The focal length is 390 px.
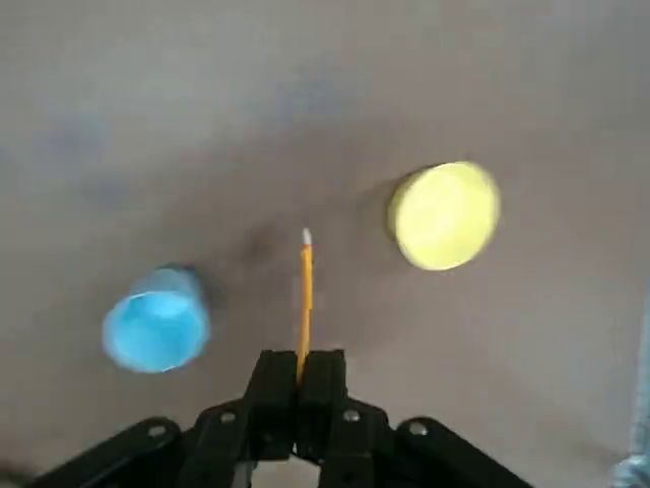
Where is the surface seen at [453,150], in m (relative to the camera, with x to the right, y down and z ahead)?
(0.144, -0.112, 0.450)

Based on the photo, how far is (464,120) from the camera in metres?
0.442

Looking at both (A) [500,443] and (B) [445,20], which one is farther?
(A) [500,443]

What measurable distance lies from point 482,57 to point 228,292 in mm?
376

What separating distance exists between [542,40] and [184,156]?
0.412 m

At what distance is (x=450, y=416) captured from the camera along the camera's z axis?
1.925ft

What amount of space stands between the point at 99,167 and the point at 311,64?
0.713 feet

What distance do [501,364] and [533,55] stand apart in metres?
0.419

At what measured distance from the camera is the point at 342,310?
0.472 m

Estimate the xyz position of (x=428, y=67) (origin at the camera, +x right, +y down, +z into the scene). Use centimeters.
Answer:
(10.5, -19.0, 41.1)

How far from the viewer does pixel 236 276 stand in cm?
41.9

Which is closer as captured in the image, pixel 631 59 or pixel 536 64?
pixel 536 64

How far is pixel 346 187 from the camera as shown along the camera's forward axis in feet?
1.394

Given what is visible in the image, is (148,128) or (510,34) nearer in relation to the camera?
(148,128)

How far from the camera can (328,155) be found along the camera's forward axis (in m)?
0.408

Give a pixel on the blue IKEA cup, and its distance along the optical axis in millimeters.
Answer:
(155,330), 385 millimeters

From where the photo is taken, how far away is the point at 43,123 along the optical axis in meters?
0.327

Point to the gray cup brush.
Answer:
[306,294]

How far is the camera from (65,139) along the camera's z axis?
33.5 cm
